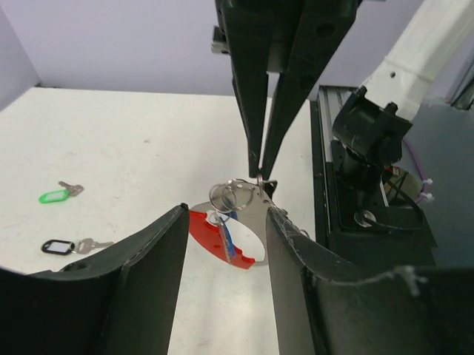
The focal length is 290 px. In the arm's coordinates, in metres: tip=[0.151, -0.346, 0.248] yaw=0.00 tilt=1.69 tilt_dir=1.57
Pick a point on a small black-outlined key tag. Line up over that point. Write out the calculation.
Small black-outlined key tag: pixel (56, 247)
Going straight down, the gripper lands at: (239, 353)
Offset right in the image ≈ -0.258 m
Offset up in the image ≈ 0.127 m
Image right, in the arm's axes = (cos(yaw), sin(yaw)) = (cos(0.00), sin(0.00)) = (1.000, 0.000)
Image up, in the arm's axes = (-sin(yaw), cos(yaw)) = (0.000, 1.000)
Move = offset right × image right + offset up × image up = -0.258 × (1.000, 0.000) + 0.127 × (0.000, 1.000) = (-0.258, 0.127) m
Target = tip + move = (0.151, -0.346) + (-0.258, 0.127) = (-0.107, -0.219) m
Length of the move = √((-0.258)² + 0.127²) = 0.288 m
Lined up before moving (within 0.02 m)? 0.288 ≥ 0.02, so no
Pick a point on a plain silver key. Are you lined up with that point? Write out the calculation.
Plain silver key: pixel (87, 244)
Going straight down, the gripper lands at: (239, 353)
Offset right in the image ≈ -0.216 m
Offset up in the image ≈ 0.134 m
Image right, in the arm's axes = (cos(yaw), sin(yaw)) = (cos(0.00), sin(0.00)) = (1.000, 0.000)
Image up, in the arm's axes = (-sin(yaw), cos(yaw)) = (0.000, 1.000)
Move = offset right × image right + offset up × image up = -0.216 × (1.000, 0.000) + 0.134 × (0.000, 1.000) = (-0.216, 0.134) m
Target = tip + move = (0.151, -0.346) + (-0.216, 0.134) = (-0.065, -0.212) m
Length of the move = √((-0.216)² + 0.134²) = 0.254 m
Lined up (within 0.02 m)? 0.254 ≥ 0.02, so no
